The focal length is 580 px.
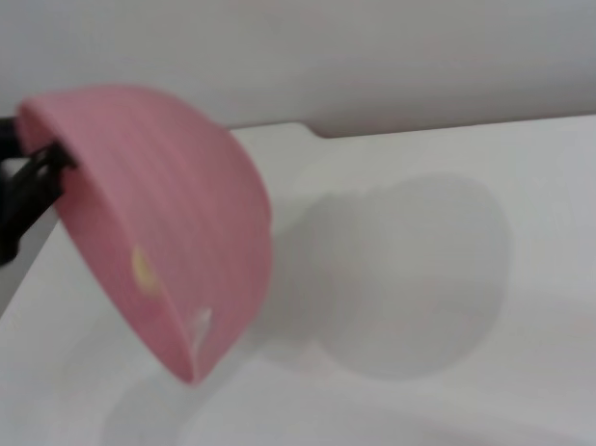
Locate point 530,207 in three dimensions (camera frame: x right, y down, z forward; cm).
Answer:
(14.7, -1.0, 36.9)

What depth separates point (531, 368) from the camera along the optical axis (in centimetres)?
31.3

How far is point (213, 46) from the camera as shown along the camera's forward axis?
0.499m

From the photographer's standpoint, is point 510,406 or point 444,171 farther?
point 444,171

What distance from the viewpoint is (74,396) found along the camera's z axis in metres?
0.542

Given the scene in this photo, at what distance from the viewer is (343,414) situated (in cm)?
35.4

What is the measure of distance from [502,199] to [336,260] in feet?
0.406

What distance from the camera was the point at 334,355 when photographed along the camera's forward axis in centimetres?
38.2

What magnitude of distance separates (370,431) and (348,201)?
0.182 metres

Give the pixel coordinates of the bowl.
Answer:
(165, 224)

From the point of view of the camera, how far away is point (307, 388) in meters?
0.381

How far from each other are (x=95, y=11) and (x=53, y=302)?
1.097ft

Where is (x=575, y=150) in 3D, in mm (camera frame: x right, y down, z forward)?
(177, -46, 374)

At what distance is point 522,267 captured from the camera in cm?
34.8

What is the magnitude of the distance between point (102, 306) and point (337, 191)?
0.927 feet

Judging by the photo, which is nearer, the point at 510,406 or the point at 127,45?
the point at 510,406

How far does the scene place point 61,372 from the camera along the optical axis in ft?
1.902
